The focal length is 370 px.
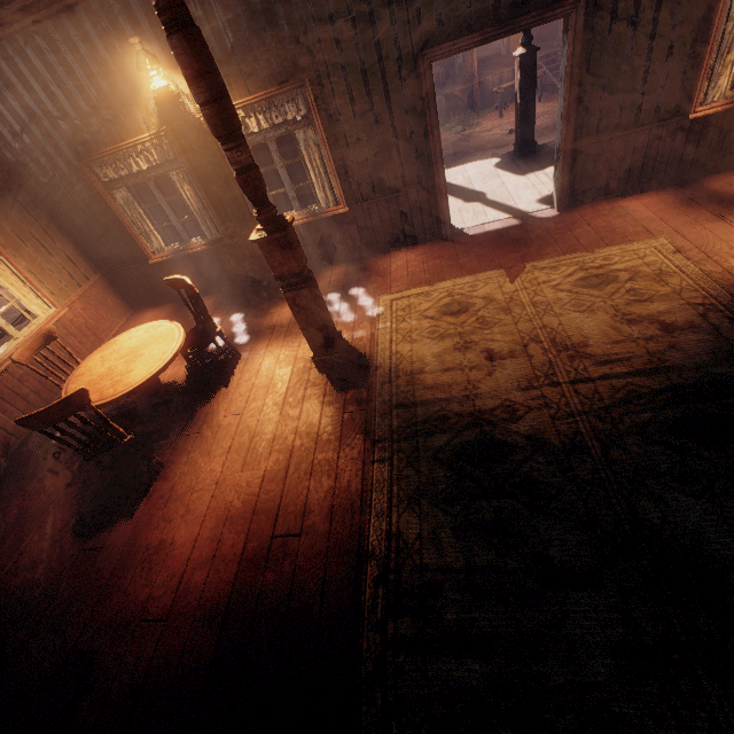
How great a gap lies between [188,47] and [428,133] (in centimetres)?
330

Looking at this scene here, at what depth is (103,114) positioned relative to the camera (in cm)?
491

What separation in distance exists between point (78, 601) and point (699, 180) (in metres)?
8.49

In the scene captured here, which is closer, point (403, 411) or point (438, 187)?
point (403, 411)

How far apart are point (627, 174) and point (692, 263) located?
197 centimetres

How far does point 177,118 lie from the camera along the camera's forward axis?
16.1 feet

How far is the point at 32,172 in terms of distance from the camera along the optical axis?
5.47 m

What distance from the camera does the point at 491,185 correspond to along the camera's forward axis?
22.0 feet

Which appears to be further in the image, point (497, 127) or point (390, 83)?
point (497, 127)

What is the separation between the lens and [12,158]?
17.6 ft

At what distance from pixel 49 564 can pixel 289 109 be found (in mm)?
5659

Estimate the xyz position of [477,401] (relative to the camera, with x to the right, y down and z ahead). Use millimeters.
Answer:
(1010, 319, 3348)

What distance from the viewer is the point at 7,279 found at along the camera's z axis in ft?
16.8

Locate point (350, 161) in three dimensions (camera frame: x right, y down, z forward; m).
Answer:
(-0.23, -2.89, 5.16)

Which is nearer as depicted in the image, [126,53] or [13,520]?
[13,520]

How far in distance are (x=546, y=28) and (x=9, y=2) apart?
1988 centimetres

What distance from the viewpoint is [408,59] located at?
14.3 feet

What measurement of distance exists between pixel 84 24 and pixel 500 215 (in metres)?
5.84

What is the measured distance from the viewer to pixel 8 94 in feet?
15.8

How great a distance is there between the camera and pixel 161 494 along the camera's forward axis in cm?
364

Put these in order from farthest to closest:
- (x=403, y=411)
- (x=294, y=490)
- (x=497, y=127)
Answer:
(x=497, y=127), (x=403, y=411), (x=294, y=490)

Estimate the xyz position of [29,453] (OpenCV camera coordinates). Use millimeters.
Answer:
(-4364, 1119, 4742)

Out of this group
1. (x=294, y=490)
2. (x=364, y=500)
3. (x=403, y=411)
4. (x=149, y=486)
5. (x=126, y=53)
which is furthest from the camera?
(x=126, y=53)
